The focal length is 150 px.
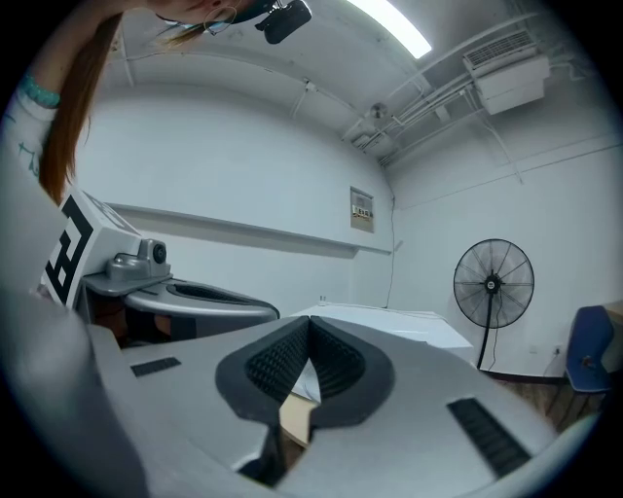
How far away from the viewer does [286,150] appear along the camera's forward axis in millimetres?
1365

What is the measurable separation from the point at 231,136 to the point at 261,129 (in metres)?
0.33

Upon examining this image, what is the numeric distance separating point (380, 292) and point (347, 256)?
67.6 cm

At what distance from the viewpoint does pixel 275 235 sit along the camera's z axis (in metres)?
1.36

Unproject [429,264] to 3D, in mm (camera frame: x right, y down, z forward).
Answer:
(1413, 232, 1485)

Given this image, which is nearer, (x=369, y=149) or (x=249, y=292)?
(x=249, y=292)

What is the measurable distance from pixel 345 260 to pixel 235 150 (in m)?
1.62

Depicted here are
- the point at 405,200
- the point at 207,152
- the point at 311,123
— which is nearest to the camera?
the point at 207,152

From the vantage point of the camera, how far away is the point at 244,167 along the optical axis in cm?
114.7

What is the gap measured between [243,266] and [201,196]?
667 mm

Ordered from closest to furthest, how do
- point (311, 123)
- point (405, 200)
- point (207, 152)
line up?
point (207, 152)
point (311, 123)
point (405, 200)

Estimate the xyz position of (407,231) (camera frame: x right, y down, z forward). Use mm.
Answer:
(1313, -191, 1819)

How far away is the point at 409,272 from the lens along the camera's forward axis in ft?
5.54

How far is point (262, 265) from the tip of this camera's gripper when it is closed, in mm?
1247

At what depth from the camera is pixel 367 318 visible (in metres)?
0.39

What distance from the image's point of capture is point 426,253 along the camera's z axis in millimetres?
1536

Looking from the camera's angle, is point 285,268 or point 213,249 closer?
point 213,249

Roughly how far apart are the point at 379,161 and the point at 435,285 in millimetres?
2043

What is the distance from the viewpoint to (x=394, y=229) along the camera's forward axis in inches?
78.47

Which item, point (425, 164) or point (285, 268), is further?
point (425, 164)

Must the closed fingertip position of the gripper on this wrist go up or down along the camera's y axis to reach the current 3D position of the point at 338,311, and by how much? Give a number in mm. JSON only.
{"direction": "down", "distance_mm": 174}

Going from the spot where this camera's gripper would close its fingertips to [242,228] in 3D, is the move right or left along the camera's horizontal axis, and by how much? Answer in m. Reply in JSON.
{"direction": "left", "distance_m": 0.606}

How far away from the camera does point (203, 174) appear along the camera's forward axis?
98.0 centimetres

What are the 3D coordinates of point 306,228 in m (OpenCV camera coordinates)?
(-0.057, -0.157, 1.361)

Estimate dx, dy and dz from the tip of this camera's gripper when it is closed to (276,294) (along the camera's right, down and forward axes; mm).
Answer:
(-317, 401, 1183)

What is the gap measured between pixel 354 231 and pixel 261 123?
1.60 meters

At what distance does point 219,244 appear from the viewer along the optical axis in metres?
1.12
